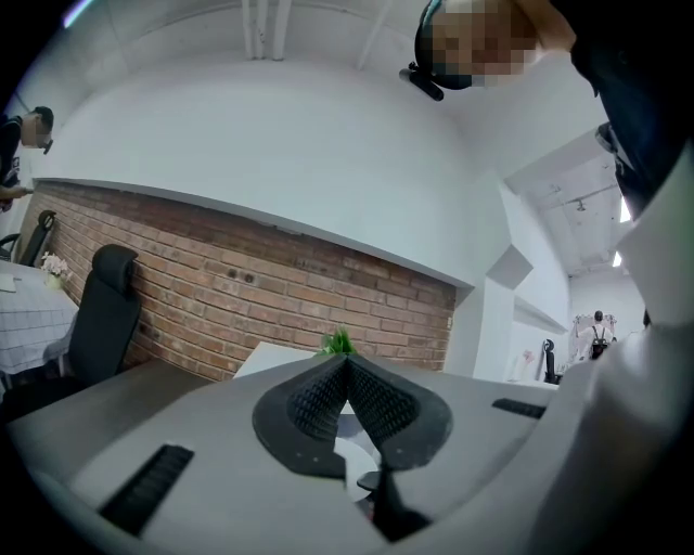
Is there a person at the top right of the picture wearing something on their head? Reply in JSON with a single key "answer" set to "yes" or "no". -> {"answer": "yes"}
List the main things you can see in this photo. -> The photo shows a black gripper, a brick wall, white walls, a black office chair, a table with a checked cloth, flowers, a green plant and some people.
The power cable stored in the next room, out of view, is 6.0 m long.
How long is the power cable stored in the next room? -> The power cable stored in the next room is 6.0 m long.
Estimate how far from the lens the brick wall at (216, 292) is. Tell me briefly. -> 20.7in.
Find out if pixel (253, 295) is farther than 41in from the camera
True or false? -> false
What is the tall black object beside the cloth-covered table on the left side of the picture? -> It is a black office chair with a headrest.
